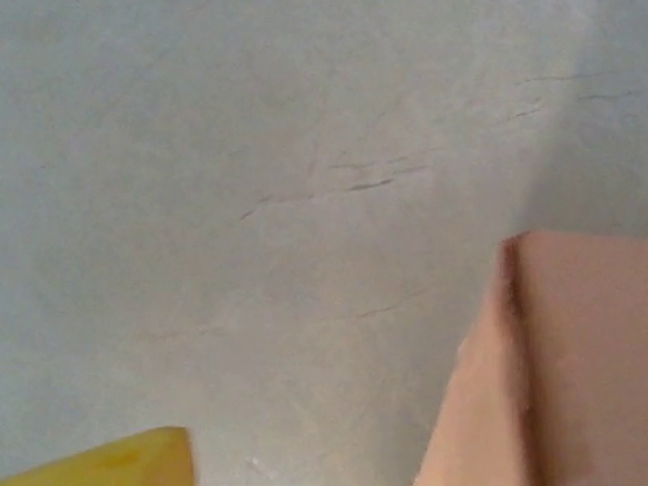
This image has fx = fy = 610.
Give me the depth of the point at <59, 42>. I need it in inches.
The depth is 4.4 inches.
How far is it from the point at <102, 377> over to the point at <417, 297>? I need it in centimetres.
roughly 6.7 centimetres
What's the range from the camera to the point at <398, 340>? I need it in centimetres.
The camera is 13.2 centimetres from the point at <398, 340>.
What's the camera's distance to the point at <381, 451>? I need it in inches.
Somewhere near 5.4 inches.
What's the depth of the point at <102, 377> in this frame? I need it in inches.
I'd say 4.9 inches.
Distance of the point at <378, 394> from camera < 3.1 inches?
Nope.
